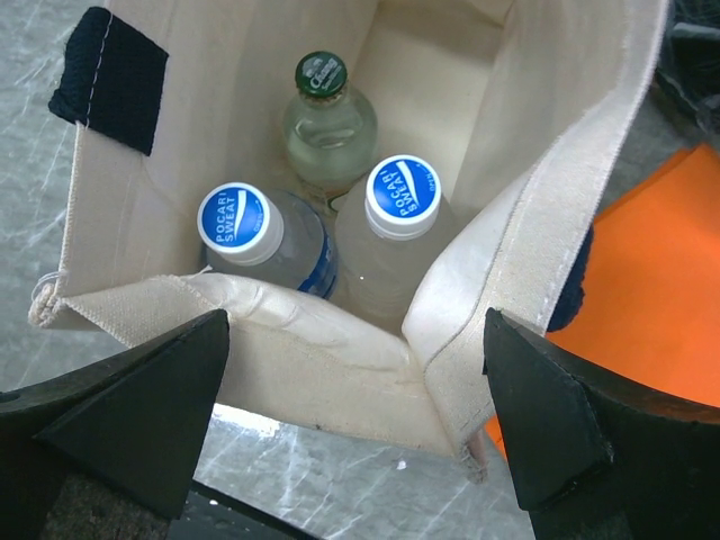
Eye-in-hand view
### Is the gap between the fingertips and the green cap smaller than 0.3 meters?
yes

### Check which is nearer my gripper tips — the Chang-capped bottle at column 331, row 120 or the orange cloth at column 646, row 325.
the Chang-capped bottle

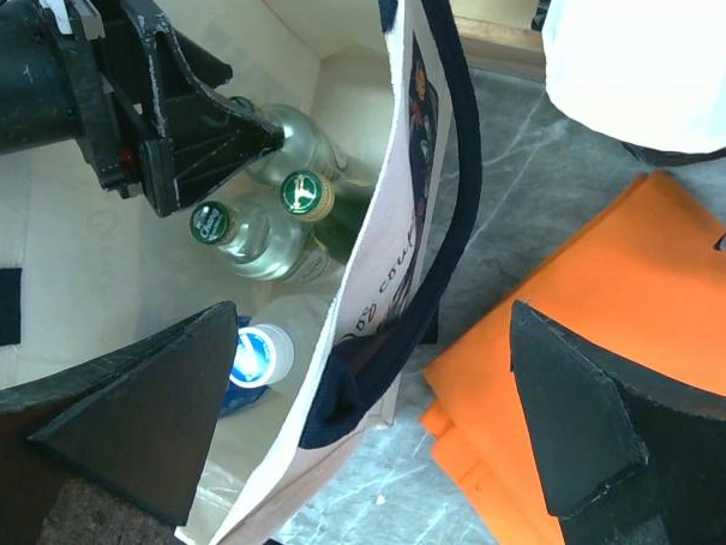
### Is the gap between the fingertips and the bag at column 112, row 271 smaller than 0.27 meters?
yes

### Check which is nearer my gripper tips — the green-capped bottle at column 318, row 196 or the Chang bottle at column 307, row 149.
the green-capped bottle

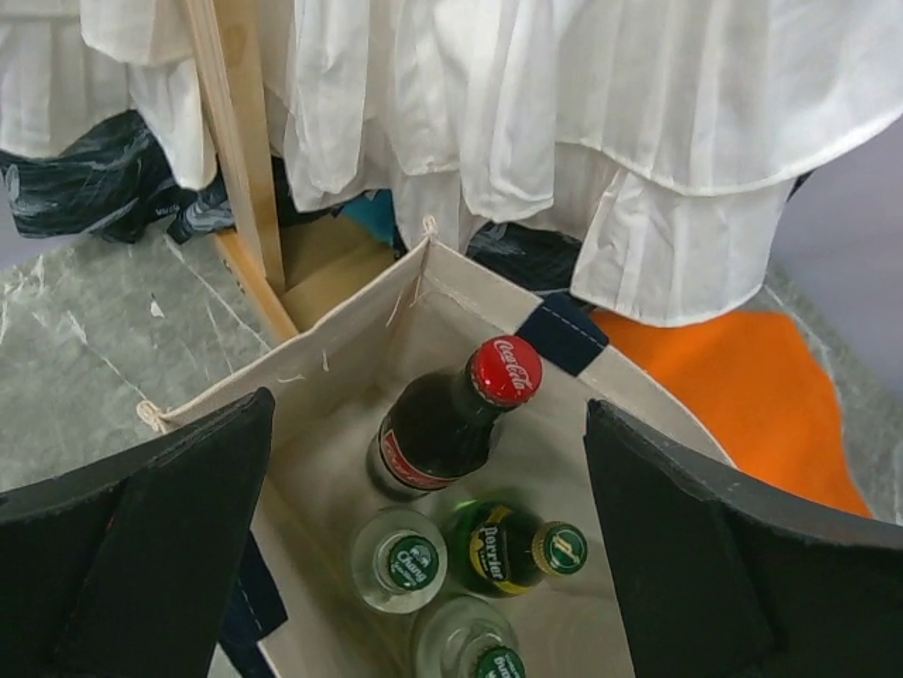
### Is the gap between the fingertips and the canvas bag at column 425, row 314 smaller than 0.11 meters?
no

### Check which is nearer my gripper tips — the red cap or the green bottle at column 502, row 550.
the red cap

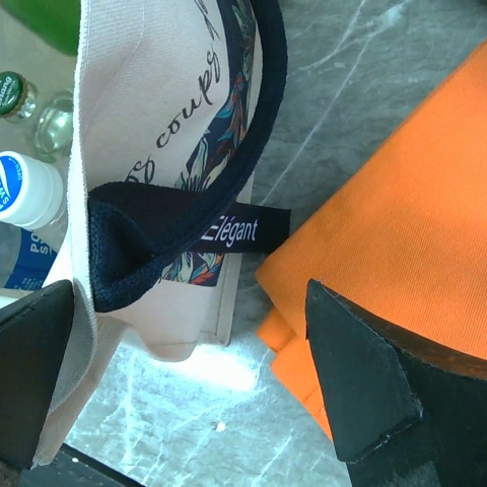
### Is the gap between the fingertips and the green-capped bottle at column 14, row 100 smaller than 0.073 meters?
no

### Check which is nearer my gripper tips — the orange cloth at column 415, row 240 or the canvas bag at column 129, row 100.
the canvas bag

